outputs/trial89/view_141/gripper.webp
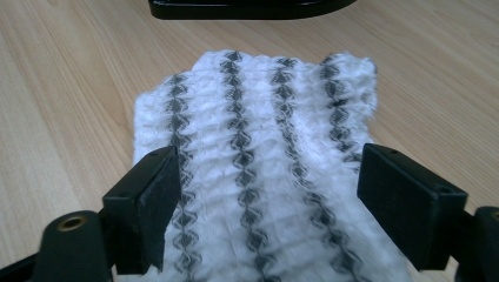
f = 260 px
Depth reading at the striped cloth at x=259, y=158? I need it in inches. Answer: 5.7 in.
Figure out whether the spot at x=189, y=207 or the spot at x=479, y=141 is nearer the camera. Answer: The spot at x=189, y=207.
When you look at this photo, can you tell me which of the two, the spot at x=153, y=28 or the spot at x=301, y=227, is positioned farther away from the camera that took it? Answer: The spot at x=153, y=28.
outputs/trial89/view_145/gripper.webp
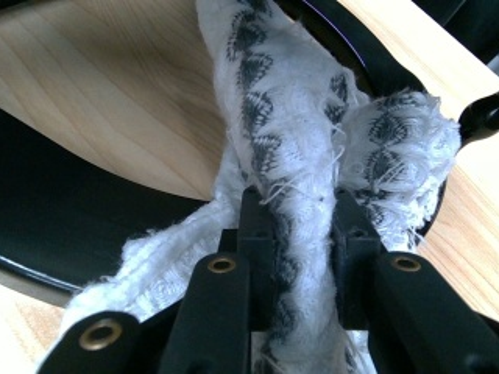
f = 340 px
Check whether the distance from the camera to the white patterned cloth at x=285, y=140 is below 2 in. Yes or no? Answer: No.
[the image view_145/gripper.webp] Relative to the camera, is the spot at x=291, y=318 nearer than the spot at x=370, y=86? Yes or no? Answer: Yes.
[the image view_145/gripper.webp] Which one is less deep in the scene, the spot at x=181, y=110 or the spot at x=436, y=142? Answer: The spot at x=436, y=142.
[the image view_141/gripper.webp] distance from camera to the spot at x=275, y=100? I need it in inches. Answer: 6.5 in.
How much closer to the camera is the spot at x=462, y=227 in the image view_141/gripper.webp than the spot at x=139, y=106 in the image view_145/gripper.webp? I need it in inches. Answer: 3.2 in.
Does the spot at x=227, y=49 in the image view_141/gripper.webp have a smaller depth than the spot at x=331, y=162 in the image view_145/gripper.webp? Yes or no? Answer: No.
